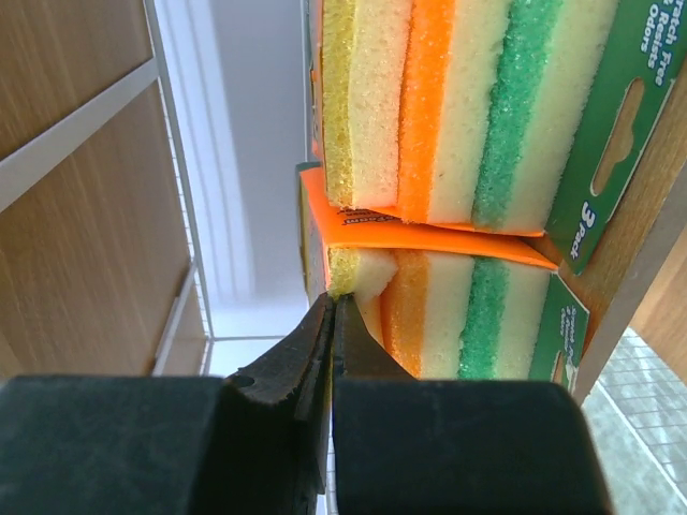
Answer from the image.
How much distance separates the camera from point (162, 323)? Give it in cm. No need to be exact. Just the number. 24
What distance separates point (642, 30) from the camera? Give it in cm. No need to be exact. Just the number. 9
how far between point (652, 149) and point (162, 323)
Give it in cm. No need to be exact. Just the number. 24
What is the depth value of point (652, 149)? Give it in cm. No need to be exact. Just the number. 9
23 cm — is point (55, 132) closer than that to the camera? yes
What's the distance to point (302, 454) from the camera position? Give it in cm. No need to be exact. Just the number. 6
